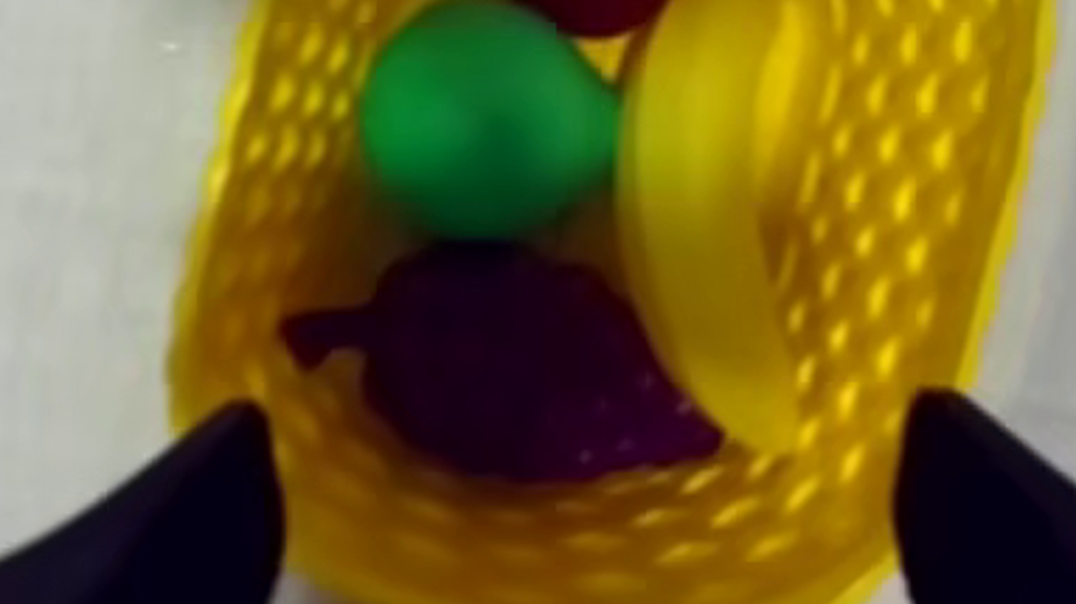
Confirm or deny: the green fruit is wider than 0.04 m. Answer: Yep
